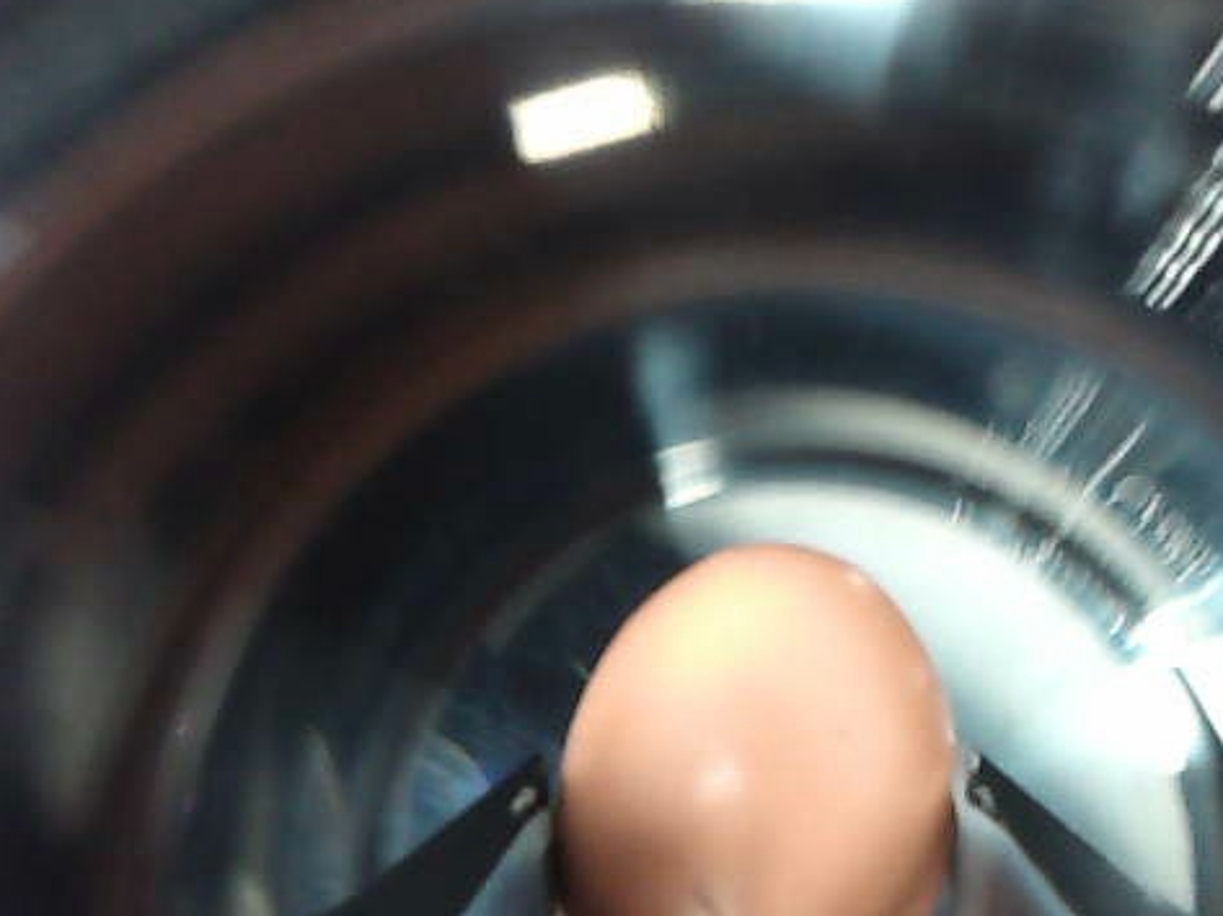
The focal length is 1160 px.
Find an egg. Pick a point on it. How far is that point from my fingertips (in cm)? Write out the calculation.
Where the fingertips would meet: pixel (753, 785), depth ≈ 13.4 cm
Egg: pixel (753, 811), depth ≈ 10.6 cm
Forward = object depth - fingertip depth = 10.6 - 13.4 = -2.8 cm
Right of the fingertips ≈ 0.0 cm
Down from the fingertips ≈ -0.3 cm
Straight-line distance = √(forward² + right² + down²) = √((-2.8)² + 0.0² + (-0.3)²) = 2.8 cm
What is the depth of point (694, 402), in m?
0.206
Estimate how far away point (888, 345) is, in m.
0.193
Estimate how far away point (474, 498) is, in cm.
20.1
